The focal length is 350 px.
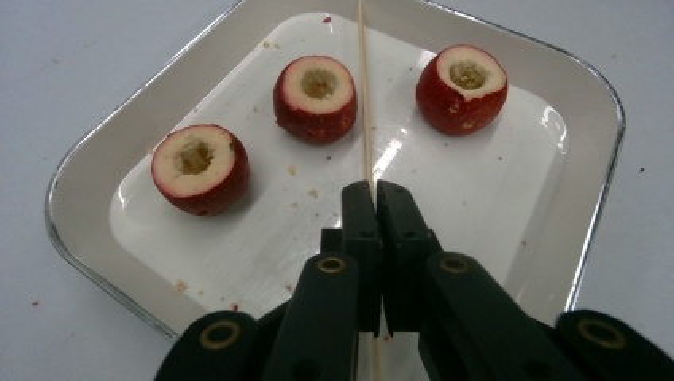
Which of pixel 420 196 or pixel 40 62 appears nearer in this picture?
pixel 420 196

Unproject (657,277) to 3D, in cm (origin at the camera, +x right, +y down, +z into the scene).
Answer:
(10.2, 2.7, 10.9)

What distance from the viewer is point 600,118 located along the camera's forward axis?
120mm

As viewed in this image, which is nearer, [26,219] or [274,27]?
[26,219]

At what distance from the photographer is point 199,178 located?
0.103 metres

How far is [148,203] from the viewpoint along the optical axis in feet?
0.392

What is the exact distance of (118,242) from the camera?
0.113 meters

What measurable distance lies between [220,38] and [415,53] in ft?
0.270

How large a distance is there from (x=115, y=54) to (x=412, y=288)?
0.543 ft

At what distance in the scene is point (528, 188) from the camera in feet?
0.396

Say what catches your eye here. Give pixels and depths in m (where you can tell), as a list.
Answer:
- thin wooden skewer [364,96]
- shallow white tray [592,159]: 0.115 m

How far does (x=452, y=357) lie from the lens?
0.062 metres

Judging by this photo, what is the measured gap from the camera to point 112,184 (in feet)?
0.392

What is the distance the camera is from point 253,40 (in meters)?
0.151

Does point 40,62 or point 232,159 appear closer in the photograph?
point 232,159

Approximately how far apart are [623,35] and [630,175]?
7.8 cm

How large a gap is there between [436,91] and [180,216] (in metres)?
0.097

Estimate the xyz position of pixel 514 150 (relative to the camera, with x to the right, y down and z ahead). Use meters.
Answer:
(0.066, -0.015, 0.128)
